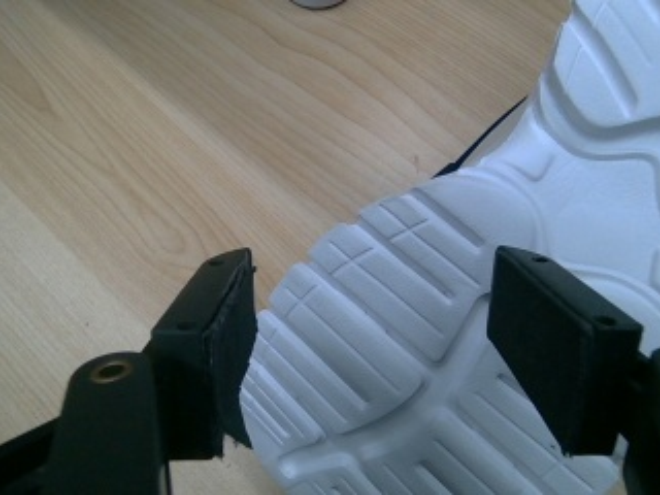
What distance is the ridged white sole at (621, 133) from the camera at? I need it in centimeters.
11.0 centimeters
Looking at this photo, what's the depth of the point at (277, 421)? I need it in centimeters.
14.1 centimeters
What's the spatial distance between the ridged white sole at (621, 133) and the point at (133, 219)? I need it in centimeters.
19.0 centimeters
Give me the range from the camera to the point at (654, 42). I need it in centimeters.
10.5 centimeters
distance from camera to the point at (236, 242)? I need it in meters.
0.203 meters
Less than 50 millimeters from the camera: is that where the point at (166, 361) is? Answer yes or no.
No
